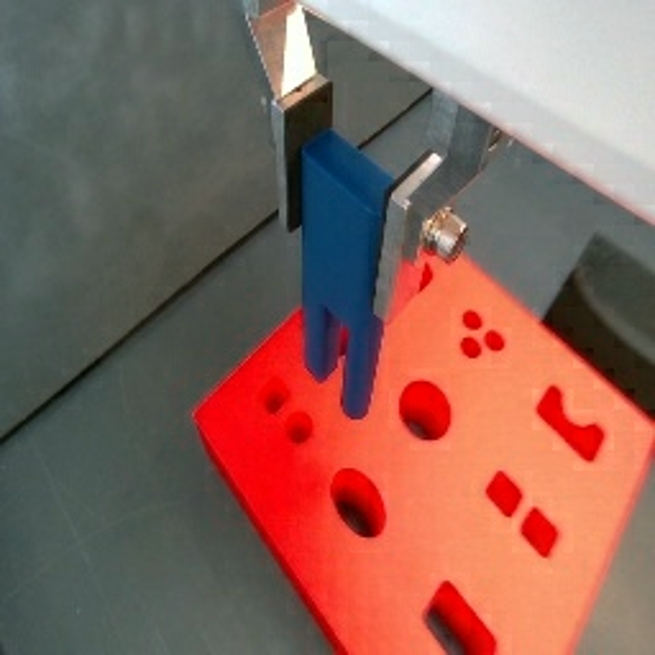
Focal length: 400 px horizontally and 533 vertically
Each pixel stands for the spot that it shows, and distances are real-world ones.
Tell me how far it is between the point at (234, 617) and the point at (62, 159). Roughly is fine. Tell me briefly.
Roughly 0.29 m in a straight line.
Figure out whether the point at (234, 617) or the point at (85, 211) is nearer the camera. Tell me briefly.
I'd say the point at (234, 617).
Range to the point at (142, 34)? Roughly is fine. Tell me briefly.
0.33 m, roughly.
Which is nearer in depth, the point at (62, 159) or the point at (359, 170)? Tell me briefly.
It looks like the point at (359, 170) is nearer.
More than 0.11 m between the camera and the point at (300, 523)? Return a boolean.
true
